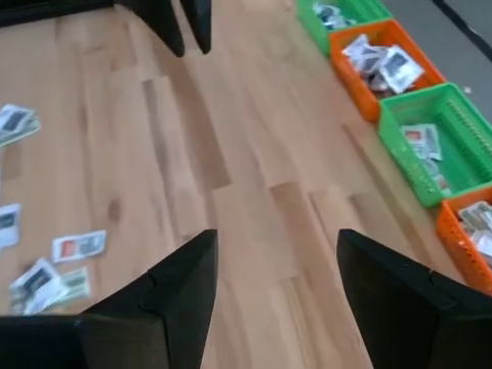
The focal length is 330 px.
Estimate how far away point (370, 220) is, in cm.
40.8
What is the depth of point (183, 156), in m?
0.458
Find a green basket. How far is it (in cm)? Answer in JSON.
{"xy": [481, 163], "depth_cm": 42.0}
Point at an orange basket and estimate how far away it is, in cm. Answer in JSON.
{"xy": [386, 34], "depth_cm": 52.2}
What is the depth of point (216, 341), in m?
0.342
